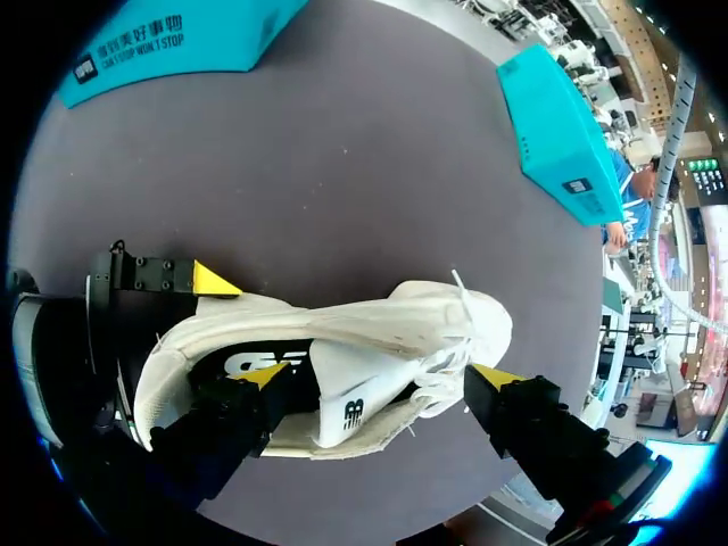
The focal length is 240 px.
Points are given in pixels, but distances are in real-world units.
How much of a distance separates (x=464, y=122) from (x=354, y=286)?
0.269 m

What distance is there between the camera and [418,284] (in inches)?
8.19

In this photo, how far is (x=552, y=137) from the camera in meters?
0.254

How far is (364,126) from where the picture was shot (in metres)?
0.202

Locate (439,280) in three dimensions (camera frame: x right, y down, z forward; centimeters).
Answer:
(5.9, 0.1, 23.6)

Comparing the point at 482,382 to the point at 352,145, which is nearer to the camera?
the point at 482,382

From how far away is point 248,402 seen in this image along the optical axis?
65 mm

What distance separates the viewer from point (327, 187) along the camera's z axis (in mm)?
188

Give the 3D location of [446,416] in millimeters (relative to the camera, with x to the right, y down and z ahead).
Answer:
(78, 163, 244)

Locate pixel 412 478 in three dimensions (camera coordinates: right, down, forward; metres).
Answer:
(0.040, 0.254, 0.226)

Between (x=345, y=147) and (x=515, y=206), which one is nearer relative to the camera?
(x=345, y=147)

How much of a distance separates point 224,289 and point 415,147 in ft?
0.733

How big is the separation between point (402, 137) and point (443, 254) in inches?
5.19

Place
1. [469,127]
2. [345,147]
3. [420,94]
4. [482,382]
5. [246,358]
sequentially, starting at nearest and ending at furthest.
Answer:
[482,382] → [246,358] → [345,147] → [420,94] → [469,127]

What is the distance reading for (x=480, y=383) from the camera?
9.2 centimetres

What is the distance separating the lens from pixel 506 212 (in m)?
0.291

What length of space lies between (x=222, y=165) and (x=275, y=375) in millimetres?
169

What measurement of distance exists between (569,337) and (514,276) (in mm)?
303

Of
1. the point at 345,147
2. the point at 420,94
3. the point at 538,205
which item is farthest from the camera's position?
the point at 538,205

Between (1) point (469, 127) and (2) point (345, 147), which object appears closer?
(2) point (345, 147)

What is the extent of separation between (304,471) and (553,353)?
466 mm

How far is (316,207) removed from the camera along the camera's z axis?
184 mm

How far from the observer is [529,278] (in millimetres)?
316
